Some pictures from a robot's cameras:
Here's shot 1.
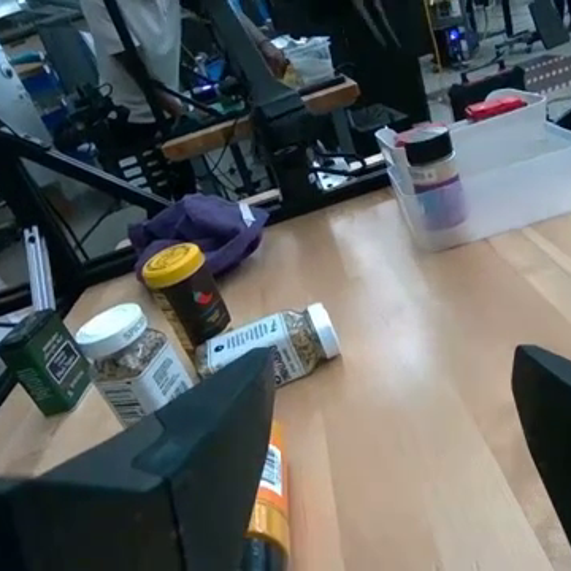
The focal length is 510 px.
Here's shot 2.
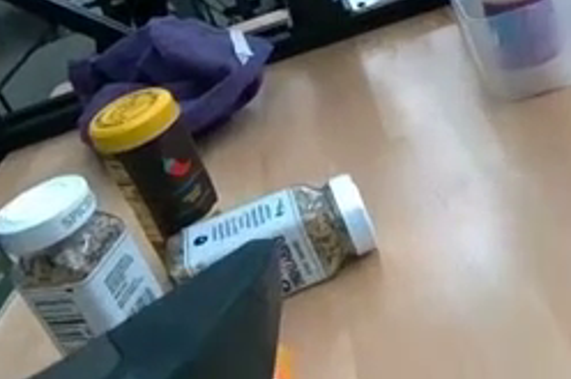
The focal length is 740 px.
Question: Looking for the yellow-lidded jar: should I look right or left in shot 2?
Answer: left

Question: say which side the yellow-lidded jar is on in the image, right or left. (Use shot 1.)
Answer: left

